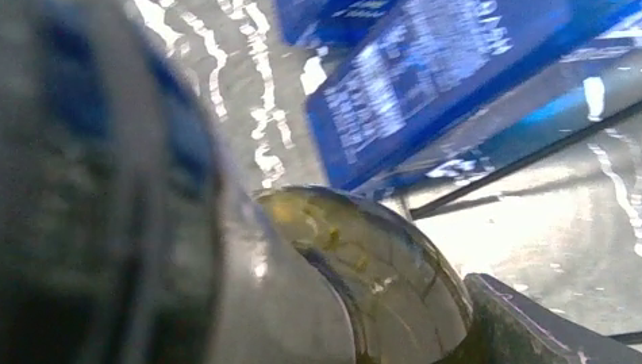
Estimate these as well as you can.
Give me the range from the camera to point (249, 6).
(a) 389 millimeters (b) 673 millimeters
(a)
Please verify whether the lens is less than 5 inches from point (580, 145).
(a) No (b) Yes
(a)
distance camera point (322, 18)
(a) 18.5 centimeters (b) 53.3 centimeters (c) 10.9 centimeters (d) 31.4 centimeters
(d)
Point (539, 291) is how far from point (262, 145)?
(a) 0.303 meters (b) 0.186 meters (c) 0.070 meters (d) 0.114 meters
(b)
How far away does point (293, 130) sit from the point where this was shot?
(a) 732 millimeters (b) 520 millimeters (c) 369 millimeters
(c)
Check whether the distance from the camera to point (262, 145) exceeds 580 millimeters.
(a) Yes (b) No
(b)
